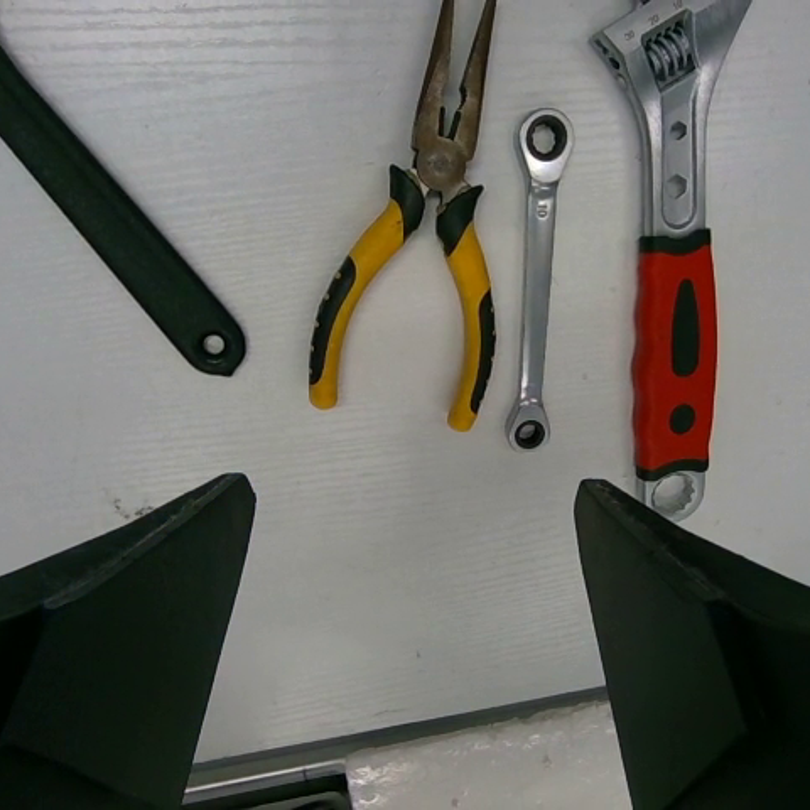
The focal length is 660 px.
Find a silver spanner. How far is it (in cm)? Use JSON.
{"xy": [547, 135], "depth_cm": 25.2}
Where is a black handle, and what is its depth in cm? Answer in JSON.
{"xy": [164, 286], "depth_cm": 24.1}
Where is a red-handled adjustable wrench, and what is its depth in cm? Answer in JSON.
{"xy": [667, 49], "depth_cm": 23.7}
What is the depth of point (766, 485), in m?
0.320
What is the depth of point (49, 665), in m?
0.073
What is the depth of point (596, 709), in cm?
34.8
